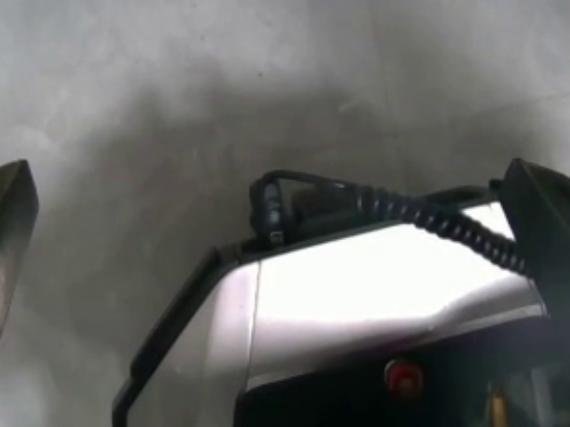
**Question:** Along the viewing direction, how far away is the spot at [437, 213]? Answer in a sentence.
**Answer:** The distance between the lens and the spot at [437, 213] is 45.6 centimetres.

**Question:** What's the depth of the spot at [424, 118] in this frame? Answer in a sentence.
**Answer:** The photo places the spot at [424, 118] at a depth of 70.9 centimetres.

**Question:** Say which is nearer to the lens: the spot at [445, 76] or the spot at [151, 400]. Answer in a sentence.
**Answer:** Between the spot at [445, 76] and the spot at [151, 400], the one closer to the camera is the spot at [151, 400].

